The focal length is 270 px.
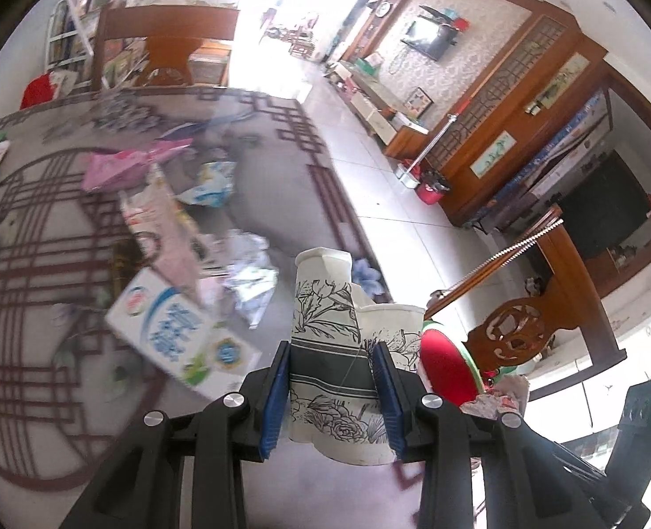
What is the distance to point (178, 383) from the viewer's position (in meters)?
0.18

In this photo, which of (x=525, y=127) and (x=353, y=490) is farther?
(x=525, y=127)

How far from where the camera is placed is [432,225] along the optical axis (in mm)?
2014

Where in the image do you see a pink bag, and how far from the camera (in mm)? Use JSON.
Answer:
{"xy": [121, 167], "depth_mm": 229}

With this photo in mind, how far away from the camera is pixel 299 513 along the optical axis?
15.5 centimetres

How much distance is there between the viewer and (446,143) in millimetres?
2088

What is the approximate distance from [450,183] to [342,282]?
96.27 inches

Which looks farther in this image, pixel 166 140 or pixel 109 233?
pixel 166 140

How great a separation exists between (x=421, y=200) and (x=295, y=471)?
2271mm

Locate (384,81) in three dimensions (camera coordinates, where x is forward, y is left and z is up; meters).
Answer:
(2.748, -0.700, 2.278)

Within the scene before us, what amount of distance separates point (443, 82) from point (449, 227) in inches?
59.70

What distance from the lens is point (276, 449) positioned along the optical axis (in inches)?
7.27

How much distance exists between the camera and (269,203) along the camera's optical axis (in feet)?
1.10

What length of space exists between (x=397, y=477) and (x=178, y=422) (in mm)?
246

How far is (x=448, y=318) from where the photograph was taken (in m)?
1.52

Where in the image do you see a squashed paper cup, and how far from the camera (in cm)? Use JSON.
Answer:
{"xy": [329, 339], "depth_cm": 9.2}

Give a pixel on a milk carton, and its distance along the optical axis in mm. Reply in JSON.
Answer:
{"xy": [174, 330], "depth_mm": 161}

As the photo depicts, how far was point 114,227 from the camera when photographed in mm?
226

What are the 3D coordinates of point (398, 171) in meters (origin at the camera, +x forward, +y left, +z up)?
(2.189, -0.621, 0.812)

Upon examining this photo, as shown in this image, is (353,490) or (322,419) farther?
(353,490)
